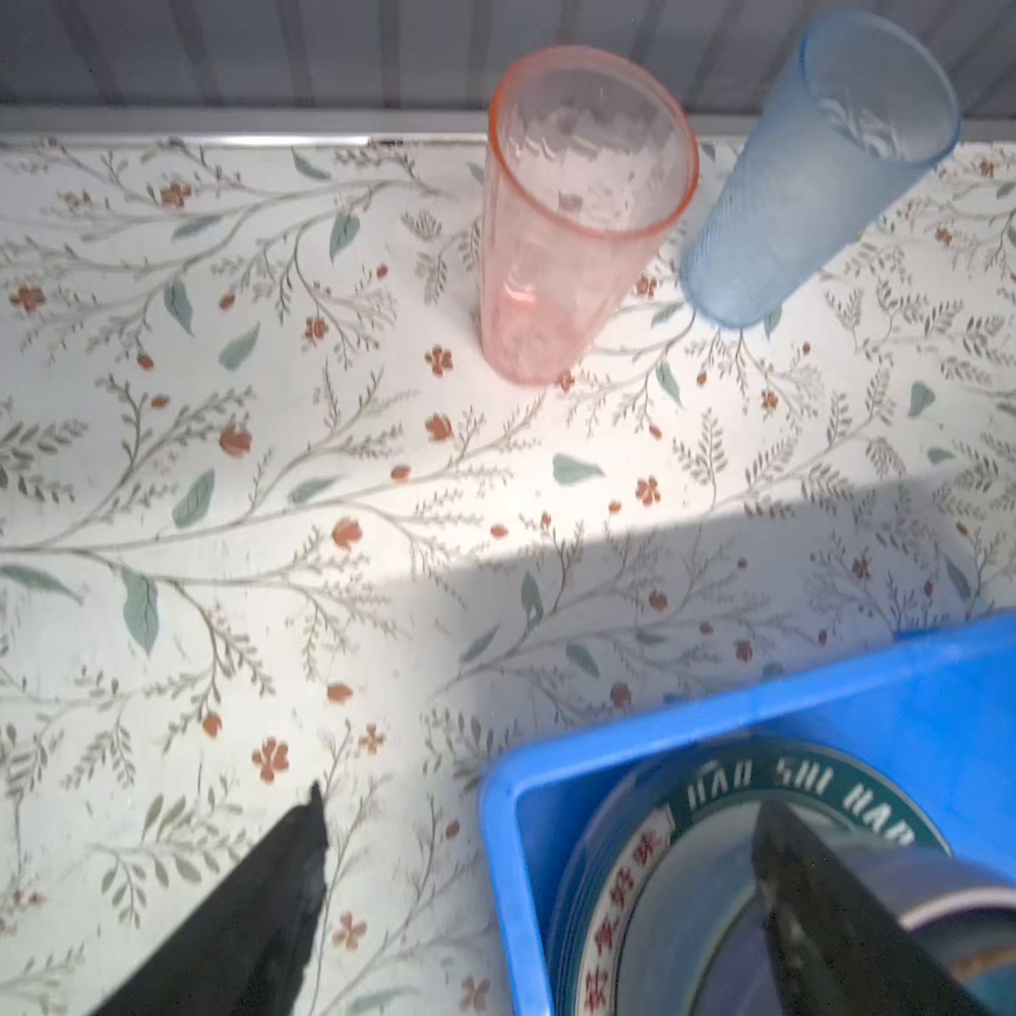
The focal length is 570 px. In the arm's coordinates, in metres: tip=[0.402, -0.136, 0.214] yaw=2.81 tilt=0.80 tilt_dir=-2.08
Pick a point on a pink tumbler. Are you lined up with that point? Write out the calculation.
Pink tumbler: pixel (565, 229)
Where the gripper would land, going straight down: (454, 751)
Gap right in the image ≈ 0.025 m
Gap up in the image ≈ 0.175 m
Image right, in the arm's axes = (cos(yaw), sin(yaw)) = (cos(2.81), sin(2.81)) = (-0.946, 0.326)
Image up, in the arm's axes = (-sin(yaw), cos(yaw)) = (-0.326, -0.946)
Move = gap right × image right + gap up × image up = 0.025 × (-0.946, 0.326) + 0.175 × (-0.326, -0.946) = (-0.081, -0.157) m
New position = tip + move = (0.402, -0.136) + (-0.081, -0.157) = (0.321, -0.293) m
Length of the move = √((-0.081)² + (-0.157)²) = 0.177 m
Lined up (within 0.02 m)? 0.177 ≥ 0.02, so no
